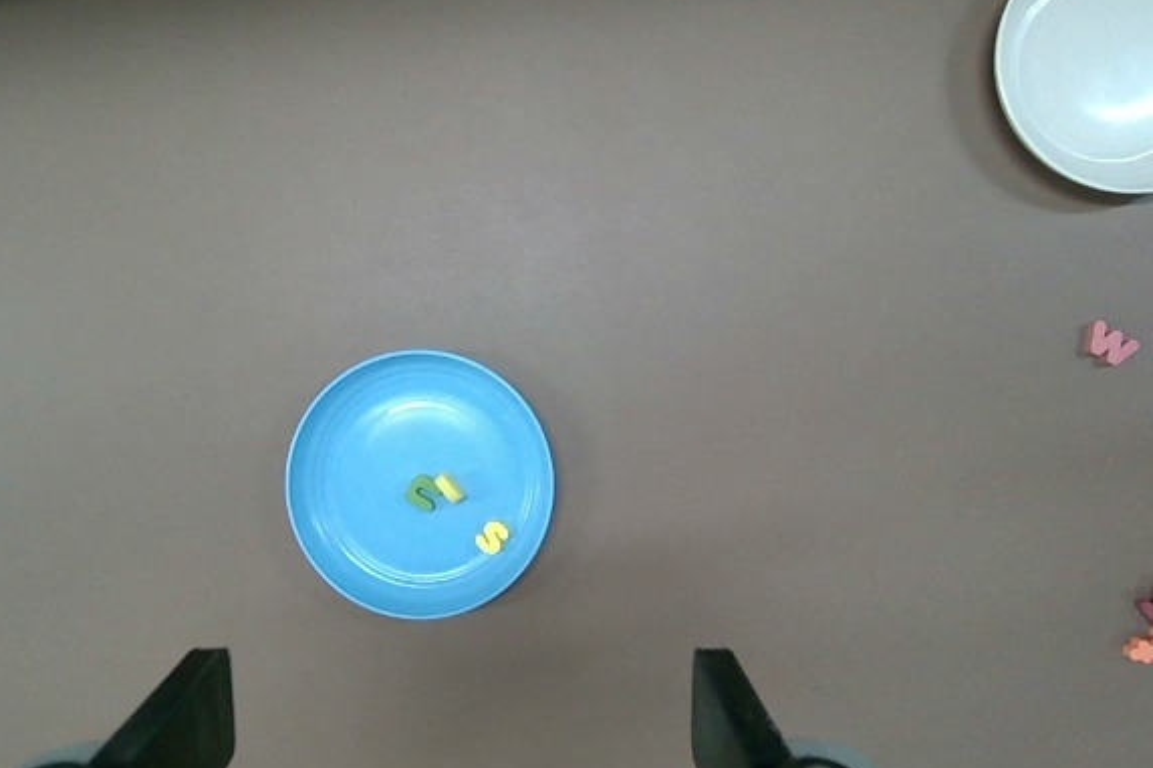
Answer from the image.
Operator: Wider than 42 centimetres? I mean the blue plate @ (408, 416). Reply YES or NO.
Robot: NO
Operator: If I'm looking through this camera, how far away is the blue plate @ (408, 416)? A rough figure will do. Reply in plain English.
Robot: From where the picture was taken, the blue plate @ (408, 416) is about 59 centimetres away.
